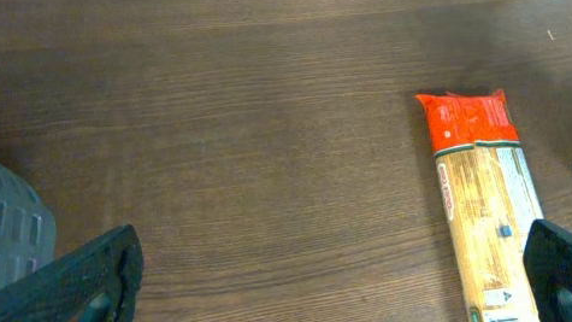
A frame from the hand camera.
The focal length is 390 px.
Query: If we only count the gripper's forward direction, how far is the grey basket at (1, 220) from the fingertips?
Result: 5.0 inches
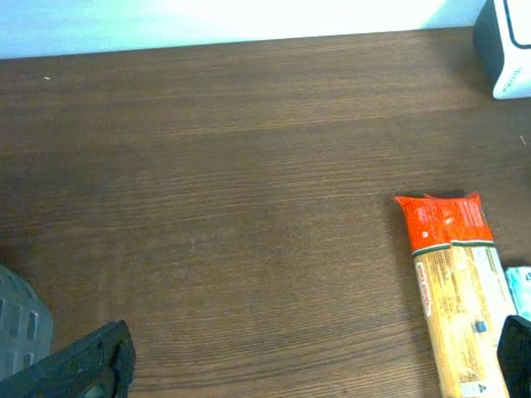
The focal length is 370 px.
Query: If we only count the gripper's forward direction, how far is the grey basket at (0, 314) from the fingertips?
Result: 5.0 inches
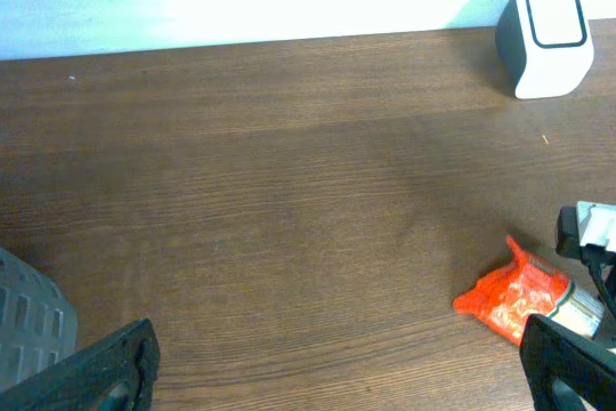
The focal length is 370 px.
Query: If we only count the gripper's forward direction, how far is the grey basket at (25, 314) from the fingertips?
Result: 5.0 inches
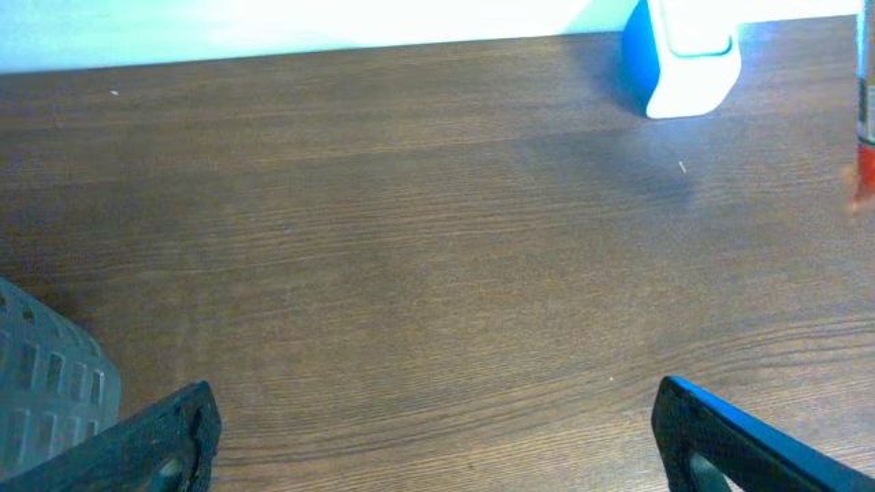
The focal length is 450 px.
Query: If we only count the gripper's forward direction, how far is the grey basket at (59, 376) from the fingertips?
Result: 5.0 inches
